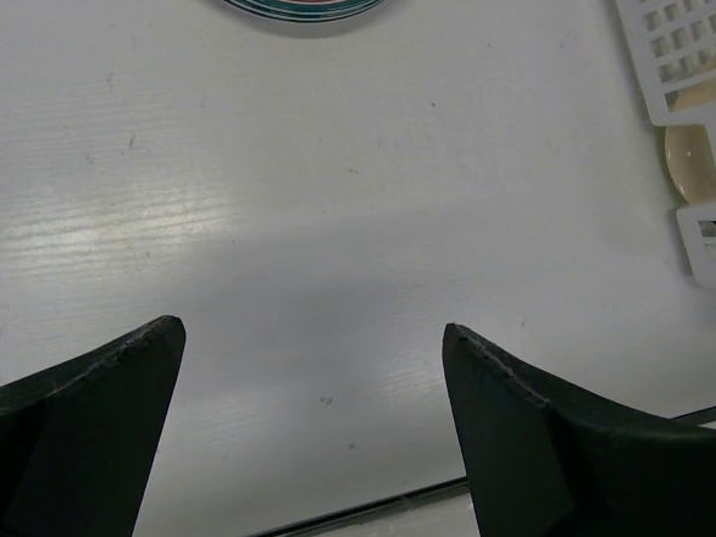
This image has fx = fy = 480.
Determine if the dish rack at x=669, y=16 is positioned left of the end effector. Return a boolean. False
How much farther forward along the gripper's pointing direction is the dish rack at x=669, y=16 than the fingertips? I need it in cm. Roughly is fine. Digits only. 28
